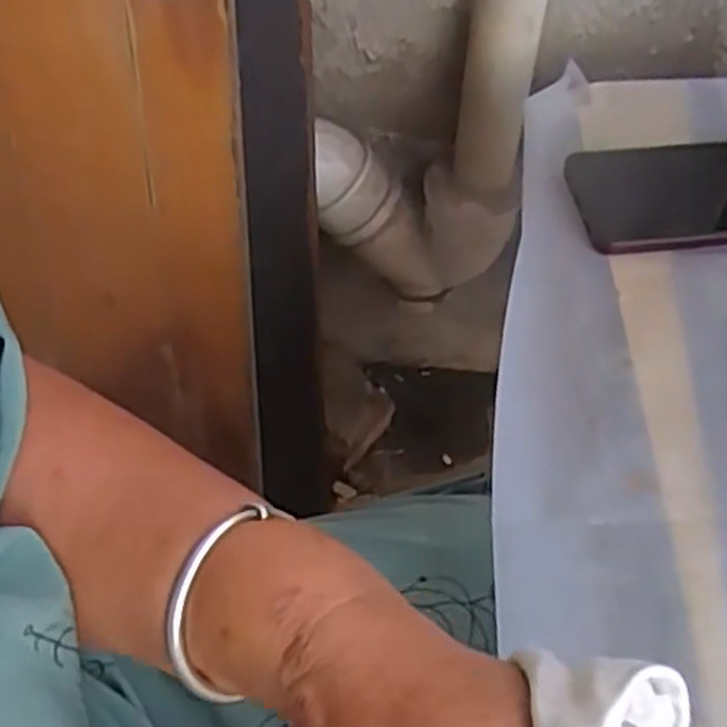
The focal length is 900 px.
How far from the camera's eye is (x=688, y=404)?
41.4 cm

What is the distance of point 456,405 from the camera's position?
3.333 feet

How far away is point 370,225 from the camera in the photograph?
0.739 m

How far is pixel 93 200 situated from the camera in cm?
67.6

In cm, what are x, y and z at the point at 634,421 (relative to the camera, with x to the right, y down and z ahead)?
(12.6, 2.7, 41.2)

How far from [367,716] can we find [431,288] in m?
0.599

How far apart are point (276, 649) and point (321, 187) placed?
1.698 ft

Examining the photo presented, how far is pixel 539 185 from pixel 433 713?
0.353 metres

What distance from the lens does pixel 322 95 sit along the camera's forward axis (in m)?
0.734

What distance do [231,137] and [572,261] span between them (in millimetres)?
276

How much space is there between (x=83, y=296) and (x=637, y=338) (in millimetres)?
443

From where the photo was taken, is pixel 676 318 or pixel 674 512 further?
pixel 676 318

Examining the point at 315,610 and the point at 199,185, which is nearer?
the point at 315,610

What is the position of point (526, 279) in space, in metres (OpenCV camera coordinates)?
(0.083, -0.043, 0.459)

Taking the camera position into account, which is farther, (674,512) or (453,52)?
(453,52)

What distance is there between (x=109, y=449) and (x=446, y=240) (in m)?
0.492

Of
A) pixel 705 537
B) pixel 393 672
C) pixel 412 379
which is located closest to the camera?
pixel 393 672

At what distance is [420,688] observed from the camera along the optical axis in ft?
0.710

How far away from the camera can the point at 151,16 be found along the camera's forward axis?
1.942 ft

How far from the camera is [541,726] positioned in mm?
199

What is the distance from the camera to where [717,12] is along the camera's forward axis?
636 millimetres

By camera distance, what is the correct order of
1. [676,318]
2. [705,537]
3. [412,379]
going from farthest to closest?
[412,379], [676,318], [705,537]

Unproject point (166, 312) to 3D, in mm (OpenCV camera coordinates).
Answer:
(-154, -40, 719)
